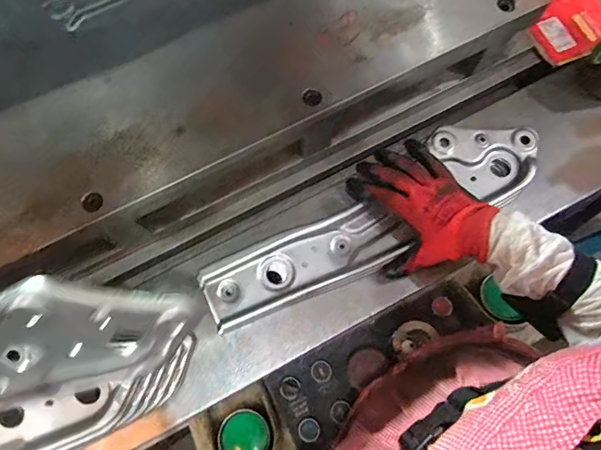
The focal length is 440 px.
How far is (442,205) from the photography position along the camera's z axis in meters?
0.48

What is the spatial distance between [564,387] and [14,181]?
51.5 cm

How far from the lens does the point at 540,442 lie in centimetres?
24.9

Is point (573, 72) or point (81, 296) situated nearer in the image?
point (81, 296)

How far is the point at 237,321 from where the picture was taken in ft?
1.65

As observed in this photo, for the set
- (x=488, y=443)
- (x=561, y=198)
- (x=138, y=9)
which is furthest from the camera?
(x=561, y=198)

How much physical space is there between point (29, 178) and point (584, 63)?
705 mm

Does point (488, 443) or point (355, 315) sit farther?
point (355, 315)

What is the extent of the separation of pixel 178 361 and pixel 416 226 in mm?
305

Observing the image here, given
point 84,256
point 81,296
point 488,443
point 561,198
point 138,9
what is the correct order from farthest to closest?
1. point 561,198
2. point 84,256
3. point 138,9
4. point 81,296
5. point 488,443

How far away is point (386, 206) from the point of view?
1.654 feet

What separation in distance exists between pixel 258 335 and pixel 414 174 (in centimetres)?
26.3

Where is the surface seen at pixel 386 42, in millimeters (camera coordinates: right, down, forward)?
(93, -197, 475)

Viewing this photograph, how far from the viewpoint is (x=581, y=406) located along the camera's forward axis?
25.5cm

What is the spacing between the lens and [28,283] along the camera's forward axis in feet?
0.98

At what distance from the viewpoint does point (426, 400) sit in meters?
0.43

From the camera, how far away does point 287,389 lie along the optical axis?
618mm

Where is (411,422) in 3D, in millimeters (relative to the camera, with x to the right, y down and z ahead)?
(105, 186, 414)

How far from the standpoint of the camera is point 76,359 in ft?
1.17

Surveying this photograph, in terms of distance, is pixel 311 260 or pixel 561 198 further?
pixel 561 198

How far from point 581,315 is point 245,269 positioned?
350mm

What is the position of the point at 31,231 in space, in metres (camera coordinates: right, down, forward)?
(-0.272, 0.007, 0.446)
